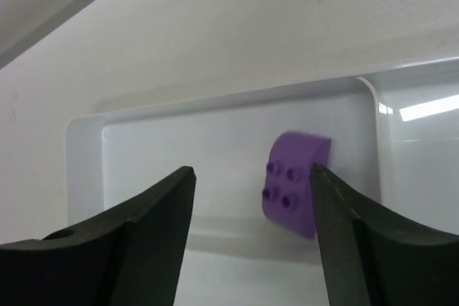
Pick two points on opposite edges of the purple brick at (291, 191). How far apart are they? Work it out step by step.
Actual size ≈ 5.6 cm
Edges: (285, 228), (303, 133)
Size in pixels = sqrt((303 - 285)^2 + (228 - 133)^2) = 97 px
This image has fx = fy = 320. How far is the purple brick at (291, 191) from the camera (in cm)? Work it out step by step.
Distance from the camera = focal length * actual size / size in pixels = 320 * 5.6 / 97 = 18.5 cm
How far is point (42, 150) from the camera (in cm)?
35.8
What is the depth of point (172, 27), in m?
0.276
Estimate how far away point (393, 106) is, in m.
0.190
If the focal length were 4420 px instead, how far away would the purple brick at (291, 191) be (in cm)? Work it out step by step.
Distance from the camera = focal length * actual size / size in pixels = 4420 * 5.6 / 97 = 255.2 cm
